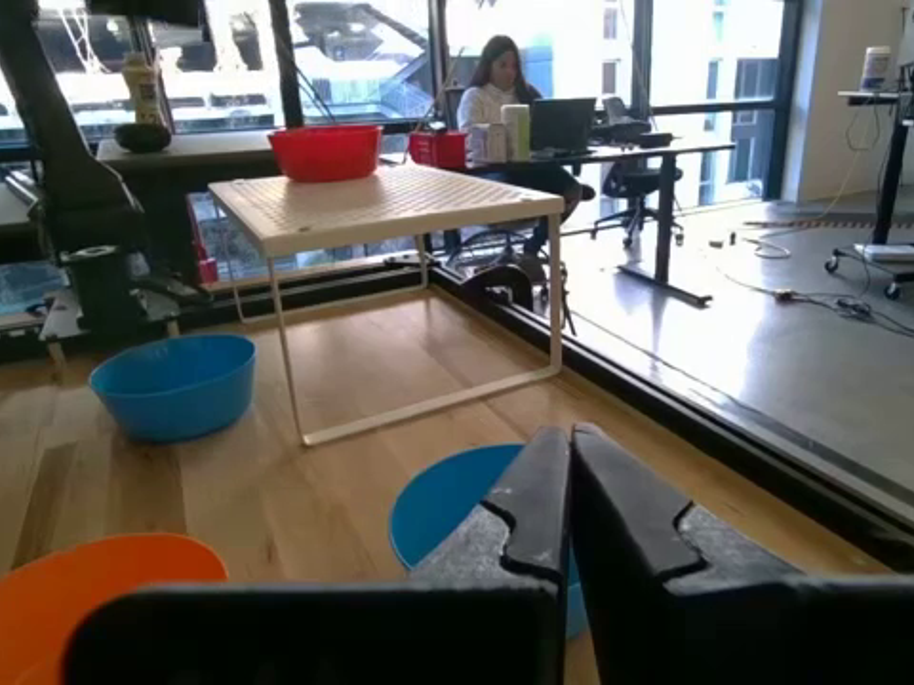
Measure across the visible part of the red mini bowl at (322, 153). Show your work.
Actual size: about 10.3 cm
Opposite edges: (275, 154), (377, 154)
Size in pixels = 377 - 275 = 102 px
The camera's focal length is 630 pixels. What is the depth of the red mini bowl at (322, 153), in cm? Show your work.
Distance = focal length * actual size / size in pixels = 630 * 10.3 / 102 = 63.6 cm
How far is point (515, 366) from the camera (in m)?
0.565
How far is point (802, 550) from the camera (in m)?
0.333
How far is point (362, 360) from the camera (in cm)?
59.2
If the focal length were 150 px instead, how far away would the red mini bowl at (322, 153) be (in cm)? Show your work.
Distance = focal length * actual size / size in pixels = 150 * 10.3 / 102 = 15.1 cm
